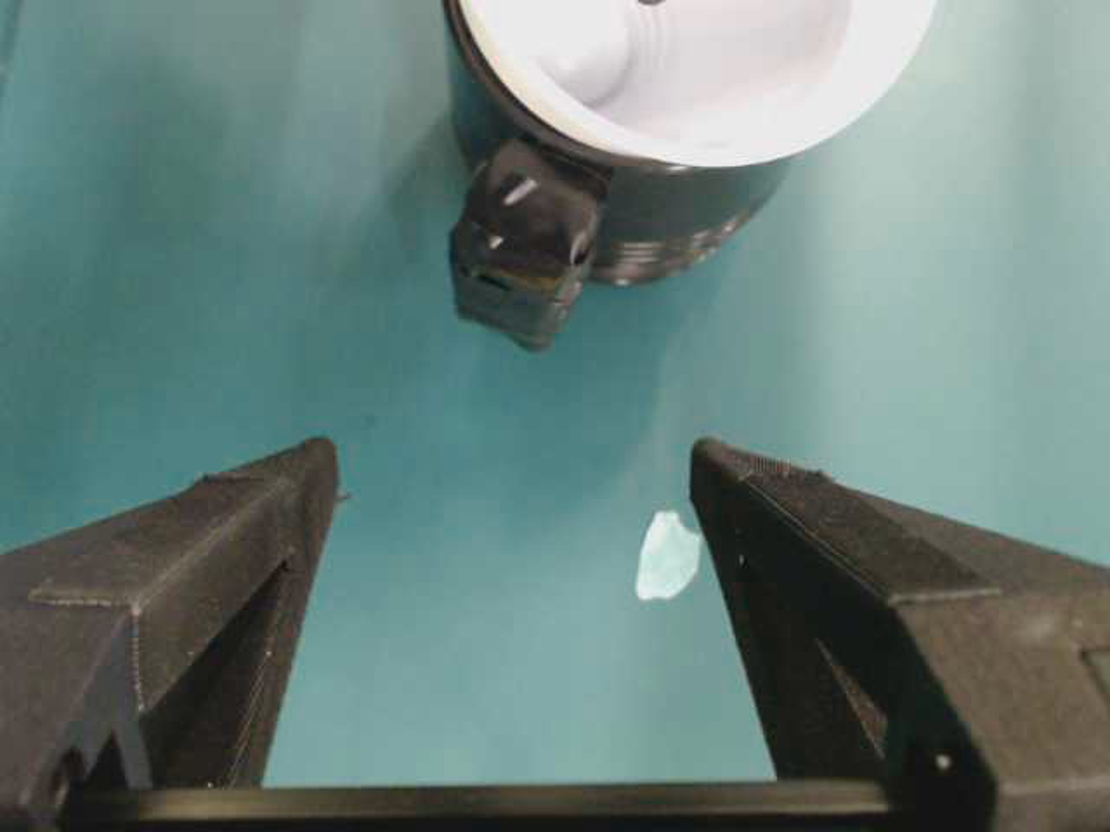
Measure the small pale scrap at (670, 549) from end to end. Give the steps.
Actual span ~ 1.8 cm
Edges: (665, 598), (675, 512)
Span in the image = sqrt((675 - 665)**2 + (598 - 512)**2) = 87 px
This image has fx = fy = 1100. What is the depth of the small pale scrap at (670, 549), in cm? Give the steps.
Distance from the camera = focal length * actual span / span in the image = 1100 * 1.8 / 87 = 22.8 cm
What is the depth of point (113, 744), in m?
0.091
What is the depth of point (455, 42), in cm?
17.4
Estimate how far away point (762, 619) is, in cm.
13.9
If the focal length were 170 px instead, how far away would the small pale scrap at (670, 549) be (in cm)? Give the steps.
Distance from the camera = focal length * actual span / span in the image = 170 * 1.8 / 87 = 3.5 cm
